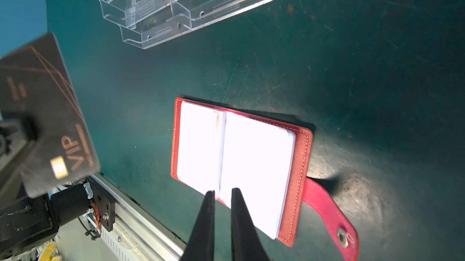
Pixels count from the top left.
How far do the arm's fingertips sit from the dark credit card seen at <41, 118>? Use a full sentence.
The distance from the fingertips to the dark credit card seen at <41, 118> is 11.2 centimeters.
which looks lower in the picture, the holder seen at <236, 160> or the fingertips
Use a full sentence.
In the picture, the fingertips appear lower than the holder seen at <236, 160>.
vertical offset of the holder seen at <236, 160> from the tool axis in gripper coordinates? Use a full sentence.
In the gripper's frame, the vertical correction needed to align with the holder seen at <236, 160> is 4.4 centimeters down.
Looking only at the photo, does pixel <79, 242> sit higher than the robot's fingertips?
No.
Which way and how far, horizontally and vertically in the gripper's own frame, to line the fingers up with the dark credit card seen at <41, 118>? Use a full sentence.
The sideways and vertical offset from the gripper's axis to the dark credit card seen at <41, 118> is 10.3 centimeters left and 3.6 centimeters up.
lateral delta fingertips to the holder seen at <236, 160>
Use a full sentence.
The lateral shift required before the jaws line up with the holder seen at <236, 160> is 2.1 centimeters right.
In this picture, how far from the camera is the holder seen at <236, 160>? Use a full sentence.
Measured from the camera, the holder seen at <236, 160> is 18.5 centimeters away.
